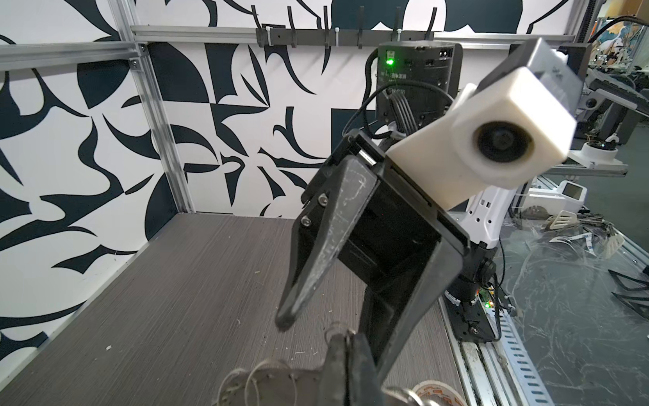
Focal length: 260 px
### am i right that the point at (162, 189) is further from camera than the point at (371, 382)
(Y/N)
Y.

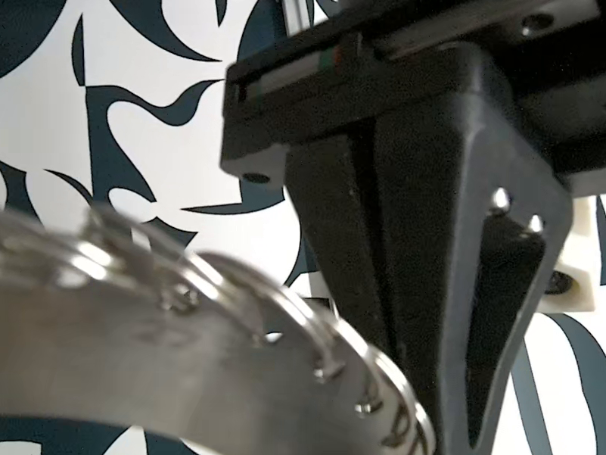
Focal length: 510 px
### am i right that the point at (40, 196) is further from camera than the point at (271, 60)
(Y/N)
Y.

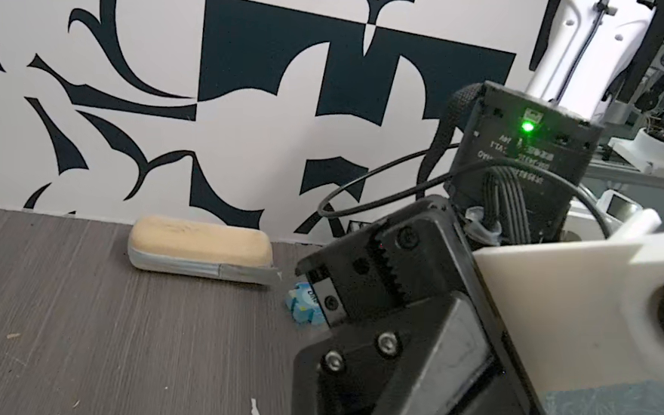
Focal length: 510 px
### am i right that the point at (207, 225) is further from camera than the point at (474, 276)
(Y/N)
Y.

